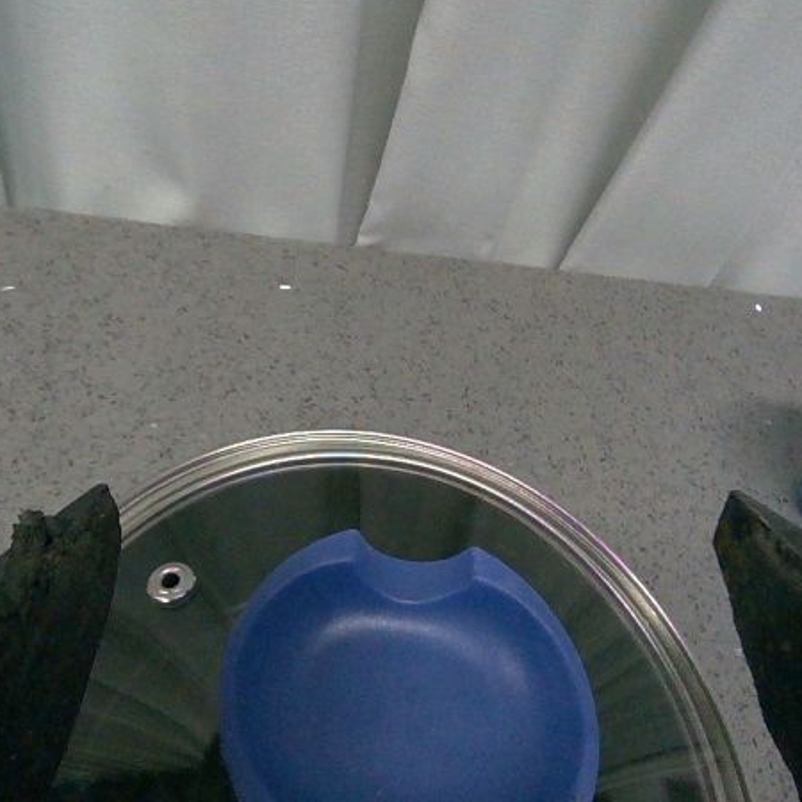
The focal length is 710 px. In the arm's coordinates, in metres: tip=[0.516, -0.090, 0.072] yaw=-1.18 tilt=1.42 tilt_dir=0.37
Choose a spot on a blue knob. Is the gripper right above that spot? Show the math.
Blue knob: at (407, 694)
Where the gripper would land: (388, 611)
Offset right in the image ≈ 0.004 m
Offset up in the image ≈ -0.012 m
Image right, in the arm's axes = (cos(yaw), sin(yaw)) = (cos(-1.18), sin(-1.18)) = (0.381, -0.925)
Image up, in the arm's axes = (-sin(yaw), cos(yaw)) = (0.925, 0.381)
Move = offset right × image right + offset up × image up = 0.004 × (0.381, -0.925) + (-0.012) × (0.925, 0.381) = (-0.010, -0.008) m
Target = tip + move = (0.516, -0.090) + (-0.010, -0.008) = (0.506, -0.098) m
Length of the move = √((-0.010)² + (-0.008)²) = 0.013 m
Lined up (within 0.02 m)? 0.013 < 0.02, so yes
